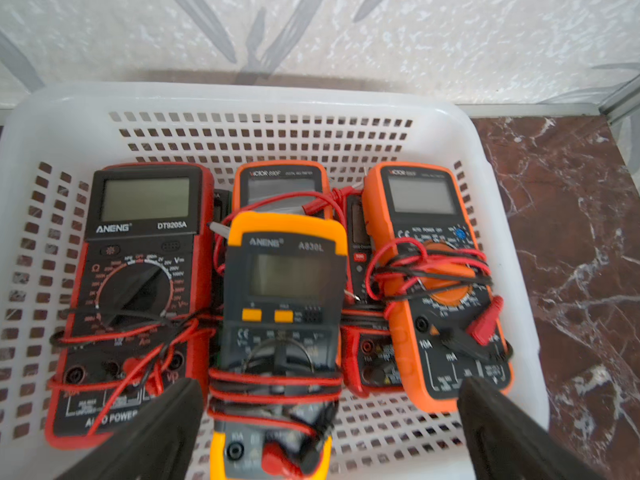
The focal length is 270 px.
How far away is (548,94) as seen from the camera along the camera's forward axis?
41.3cm

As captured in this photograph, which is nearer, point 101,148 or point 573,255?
point 101,148

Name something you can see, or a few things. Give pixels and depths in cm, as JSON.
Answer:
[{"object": "white perforated basket", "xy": [238, 95], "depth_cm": 21.0}, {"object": "orange VICTOR meter", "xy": [438, 283], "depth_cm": 18.5}]

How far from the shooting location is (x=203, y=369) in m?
0.187

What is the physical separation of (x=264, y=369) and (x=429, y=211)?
0.160 m

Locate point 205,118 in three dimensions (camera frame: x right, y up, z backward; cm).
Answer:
(-9.3, 9.2, -22.1)

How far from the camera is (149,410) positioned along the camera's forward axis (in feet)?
0.256

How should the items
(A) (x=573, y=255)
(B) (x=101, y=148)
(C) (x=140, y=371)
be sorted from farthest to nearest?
(A) (x=573, y=255) → (B) (x=101, y=148) → (C) (x=140, y=371)

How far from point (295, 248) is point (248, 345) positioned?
0.178 feet

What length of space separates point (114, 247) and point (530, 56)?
0.504m

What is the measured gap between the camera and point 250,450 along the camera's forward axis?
14.1 centimetres

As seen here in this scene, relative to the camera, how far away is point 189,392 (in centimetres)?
9.2

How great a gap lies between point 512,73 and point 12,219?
21.17 inches

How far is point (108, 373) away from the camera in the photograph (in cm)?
16.7

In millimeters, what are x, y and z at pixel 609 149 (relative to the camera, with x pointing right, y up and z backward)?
(439, 128, -390)

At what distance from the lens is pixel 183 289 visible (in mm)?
194

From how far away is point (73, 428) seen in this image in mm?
161

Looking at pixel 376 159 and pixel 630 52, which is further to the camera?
pixel 630 52
